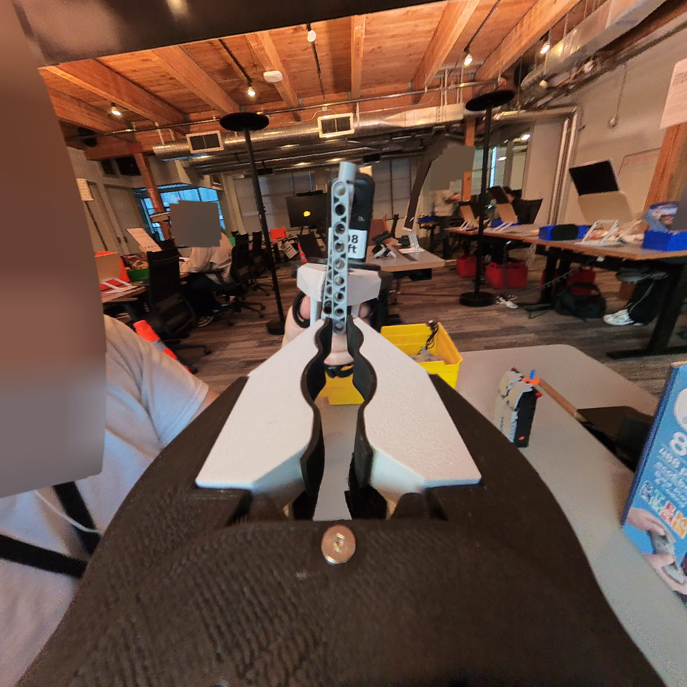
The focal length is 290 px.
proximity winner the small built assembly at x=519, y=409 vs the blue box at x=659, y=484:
the blue box
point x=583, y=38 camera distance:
3.45 metres
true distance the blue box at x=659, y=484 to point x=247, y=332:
3.30 metres
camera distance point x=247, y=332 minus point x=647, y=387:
1.60 metres
